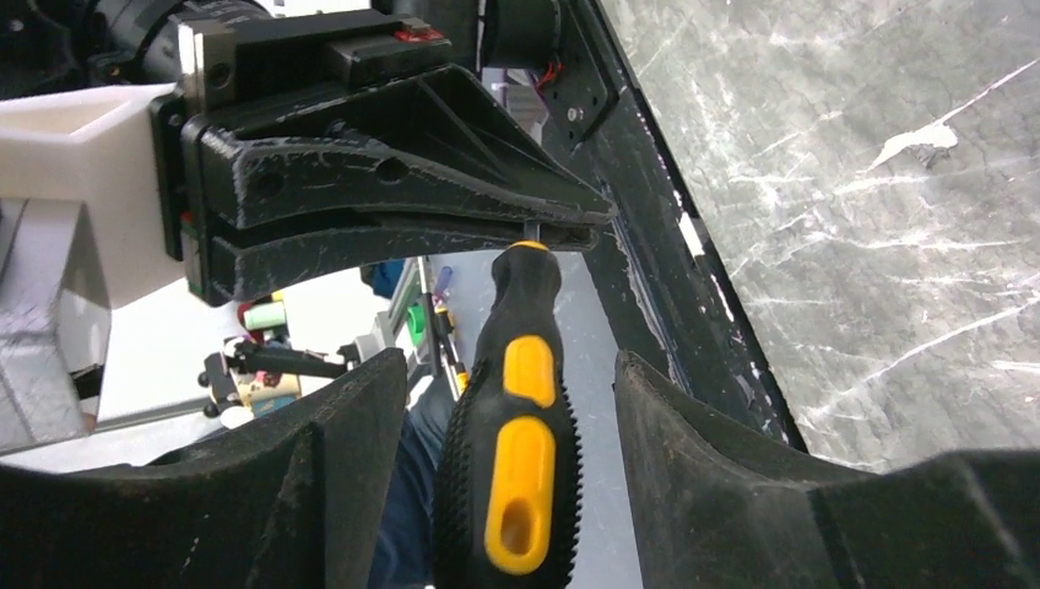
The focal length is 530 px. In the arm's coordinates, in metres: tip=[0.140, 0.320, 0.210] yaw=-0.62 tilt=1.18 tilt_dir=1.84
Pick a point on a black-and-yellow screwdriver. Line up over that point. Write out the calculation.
Black-and-yellow screwdriver: at (507, 490)
Going straight down, the gripper lands at: (902, 282)
Gap right in the image ≈ 0.048 m, after correcting for the viewing angle (in raw pixels, the point is left of the landing spot)
Gap up in the image ≈ -0.005 m
Image right, in the arm's axes = (cos(yaw), sin(yaw)) = (cos(-0.62), sin(-0.62)) = (0.814, -0.581)
Image up, in the arm's axes = (-sin(yaw), cos(yaw)) = (0.581, 0.814)
Move = gap right × image right + gap up × image up = 0.048 × (0.814, -0.581) + (-0.005) × (0.581, 0.814) = (0.036, -0.032) m
New position = tip + move = (0.140, 0.320) + (0.036, -0.032) = (0.176, 0.288) m
Length of the move = √(0.036² + (-0.032)²) = 0.048 m
Lined up already (within 0.02 m)? 0.048 ≥ 0.02, so no
